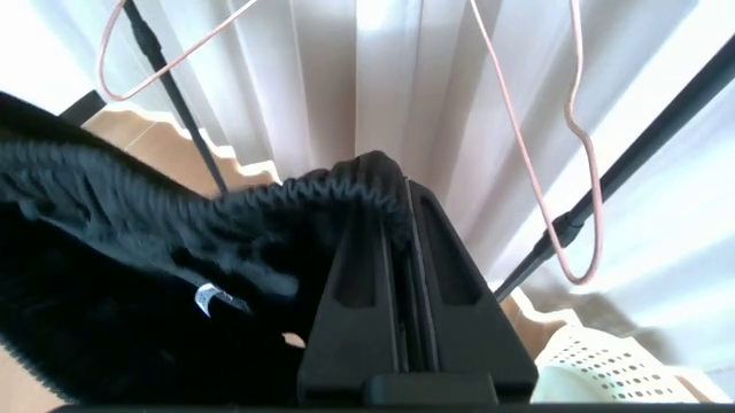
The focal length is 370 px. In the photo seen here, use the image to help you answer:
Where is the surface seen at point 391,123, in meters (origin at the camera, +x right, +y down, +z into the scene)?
(0.050, -0.185, 0.820)

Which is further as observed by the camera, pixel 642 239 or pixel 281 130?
pixel 281 130

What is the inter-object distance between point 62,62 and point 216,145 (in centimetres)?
66.2

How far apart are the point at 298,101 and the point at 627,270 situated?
3.016 feet

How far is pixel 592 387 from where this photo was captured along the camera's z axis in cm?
108.1

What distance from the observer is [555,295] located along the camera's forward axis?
1.124 meters

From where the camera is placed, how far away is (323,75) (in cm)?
85.5

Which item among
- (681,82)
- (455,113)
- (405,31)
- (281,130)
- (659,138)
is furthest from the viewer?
(281,130)

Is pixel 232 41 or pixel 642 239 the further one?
pixel 232 41

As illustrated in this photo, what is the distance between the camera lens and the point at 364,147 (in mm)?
874

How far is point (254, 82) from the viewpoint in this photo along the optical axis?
101.6 centimetres

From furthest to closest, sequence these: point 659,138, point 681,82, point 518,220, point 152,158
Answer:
point 152,158 → point 518,220 → point 681,82 → point 659,138

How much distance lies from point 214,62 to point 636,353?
135.3 centimetres

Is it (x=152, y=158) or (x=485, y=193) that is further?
(x=152, y=158)

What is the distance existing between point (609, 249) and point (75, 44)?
6.134 feet

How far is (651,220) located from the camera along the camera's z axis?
0.712 metres

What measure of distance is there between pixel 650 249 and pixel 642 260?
6.8cm

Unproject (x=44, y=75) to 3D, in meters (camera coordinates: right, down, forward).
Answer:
(-1.253, -0.513, 1.416)

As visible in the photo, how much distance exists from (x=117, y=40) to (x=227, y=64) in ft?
1.634

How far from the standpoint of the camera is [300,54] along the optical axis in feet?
2.712

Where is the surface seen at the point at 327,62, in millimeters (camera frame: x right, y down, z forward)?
(-89, -321, 821)

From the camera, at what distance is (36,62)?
137.6 cm

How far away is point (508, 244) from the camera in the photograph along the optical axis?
98.1 cm
